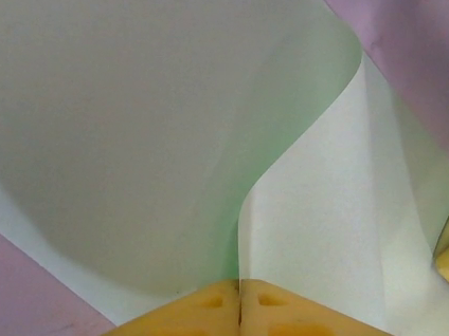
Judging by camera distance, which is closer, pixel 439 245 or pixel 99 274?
pixel 99 274

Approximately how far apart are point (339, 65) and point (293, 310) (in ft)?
0.240

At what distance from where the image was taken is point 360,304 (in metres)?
0.117

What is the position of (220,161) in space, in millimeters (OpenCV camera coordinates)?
(-1, -2, 105)

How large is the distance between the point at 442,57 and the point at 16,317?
14.1 cm

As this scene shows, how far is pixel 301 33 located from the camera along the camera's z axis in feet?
0.375

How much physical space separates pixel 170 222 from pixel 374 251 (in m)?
0.060

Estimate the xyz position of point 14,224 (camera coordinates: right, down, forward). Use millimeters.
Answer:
(-44, 12, 88)

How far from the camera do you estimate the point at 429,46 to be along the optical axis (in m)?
0.132

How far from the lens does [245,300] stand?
0.081m

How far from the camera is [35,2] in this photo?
0.294 ft

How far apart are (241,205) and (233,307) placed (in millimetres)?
33

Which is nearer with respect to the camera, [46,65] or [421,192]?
[46,65]

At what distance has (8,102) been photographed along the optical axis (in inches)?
3.46

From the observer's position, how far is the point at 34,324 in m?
0.090

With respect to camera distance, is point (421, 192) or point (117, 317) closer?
point (117, 317)

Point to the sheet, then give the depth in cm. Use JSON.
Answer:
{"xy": [107, 86], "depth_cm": 9.5}

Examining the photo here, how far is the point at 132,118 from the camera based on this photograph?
97 millimetres
